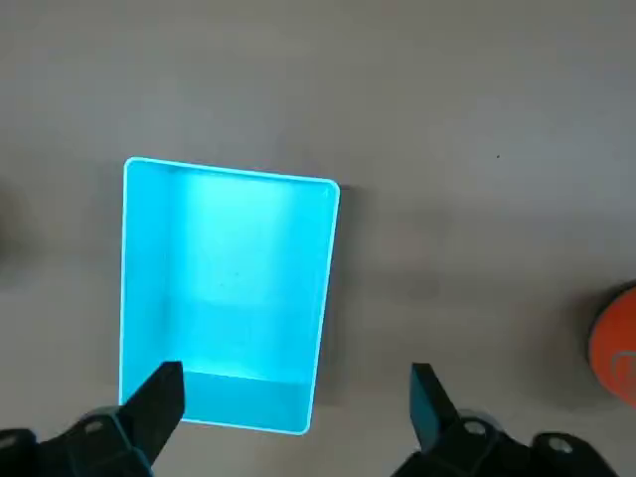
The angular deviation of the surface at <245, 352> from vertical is 90 deg.
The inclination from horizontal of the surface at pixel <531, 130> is 0 deg.
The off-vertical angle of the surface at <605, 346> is 4 deg.
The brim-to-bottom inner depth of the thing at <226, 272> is 0.102 m.
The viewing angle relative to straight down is 10 deg.
